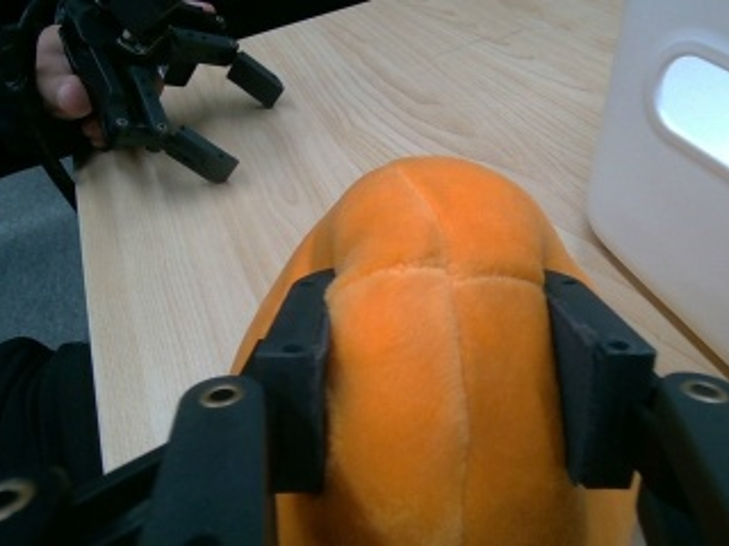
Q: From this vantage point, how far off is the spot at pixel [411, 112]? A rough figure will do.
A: 0.36 metres
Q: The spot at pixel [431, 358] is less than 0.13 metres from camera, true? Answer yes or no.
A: Yes
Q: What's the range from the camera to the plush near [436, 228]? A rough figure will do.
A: 0.09 metres
